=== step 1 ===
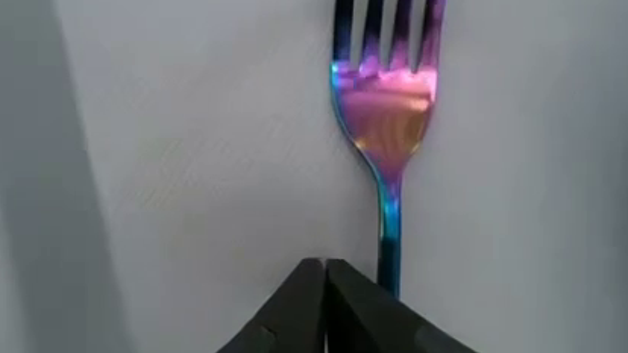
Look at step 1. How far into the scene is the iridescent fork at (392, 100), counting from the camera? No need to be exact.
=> About 0.12m
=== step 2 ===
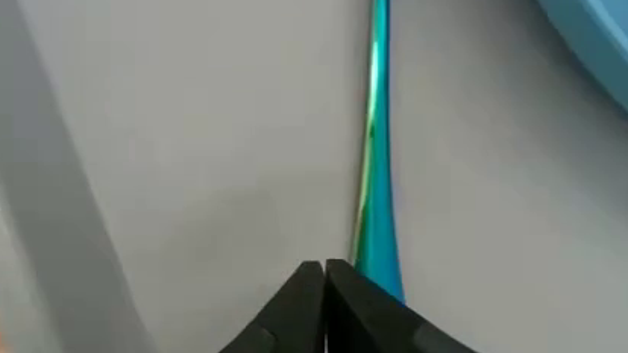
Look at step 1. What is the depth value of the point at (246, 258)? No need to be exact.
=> About 0.11m
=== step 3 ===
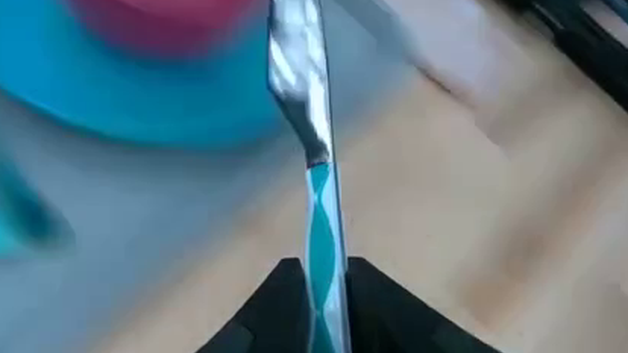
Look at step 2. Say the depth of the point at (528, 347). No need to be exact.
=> About 0.13m
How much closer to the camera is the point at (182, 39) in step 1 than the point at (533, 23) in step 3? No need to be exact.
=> 0.46m
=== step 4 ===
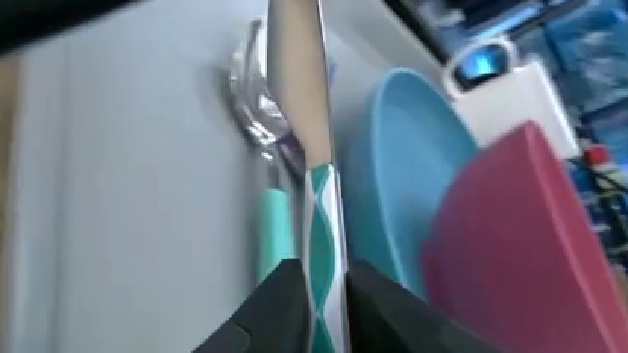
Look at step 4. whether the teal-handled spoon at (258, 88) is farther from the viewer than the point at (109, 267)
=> Yes
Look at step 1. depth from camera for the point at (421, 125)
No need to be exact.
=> About 0.12m
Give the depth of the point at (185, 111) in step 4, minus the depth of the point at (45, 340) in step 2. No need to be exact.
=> 0.07m
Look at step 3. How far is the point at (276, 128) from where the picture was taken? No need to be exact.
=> About 0.34m
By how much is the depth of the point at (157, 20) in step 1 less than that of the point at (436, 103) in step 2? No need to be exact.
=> 0.02m
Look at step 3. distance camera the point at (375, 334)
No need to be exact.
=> About 0.08m
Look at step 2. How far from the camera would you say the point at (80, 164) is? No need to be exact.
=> About 0.11m
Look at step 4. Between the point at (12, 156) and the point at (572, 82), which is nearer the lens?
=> The point at (12, 156)
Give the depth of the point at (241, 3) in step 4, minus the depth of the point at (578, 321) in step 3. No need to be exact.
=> -0.12m
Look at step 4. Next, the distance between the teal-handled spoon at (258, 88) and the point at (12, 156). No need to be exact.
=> About 0.10m
